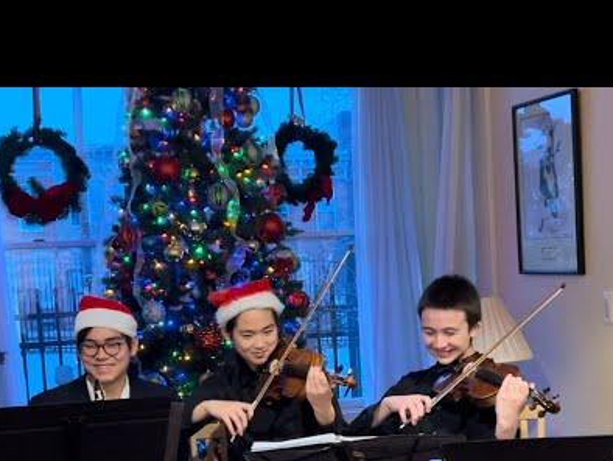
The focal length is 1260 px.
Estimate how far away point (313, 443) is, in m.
2.572
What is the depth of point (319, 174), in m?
4.461
